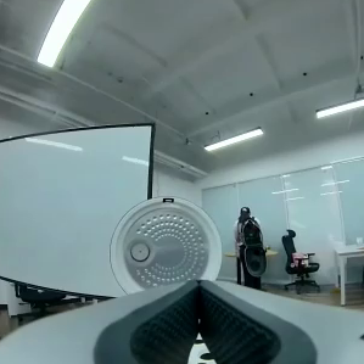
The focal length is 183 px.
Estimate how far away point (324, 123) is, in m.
3.372
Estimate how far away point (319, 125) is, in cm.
343.7
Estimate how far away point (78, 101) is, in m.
2.652
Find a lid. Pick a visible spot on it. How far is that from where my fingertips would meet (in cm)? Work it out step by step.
Where the fingertips would meet: at (206, 275), depth ~ 11.0 cm
Lid: at (166, 250), depth ~ 42.5 cm
Forward = object depth - fingertip depth = 42.5 - 11.0 = 31.5 cm
Right of the fingertips ~ -7.3 cm
Down from the fingertips ~ 8.9 cm
Distance = sqrt(forward**2 + right**2 + down**2) = sqrt(31.5**2 + (-7.3)**2 + 8.9**2) = 33.5 cm
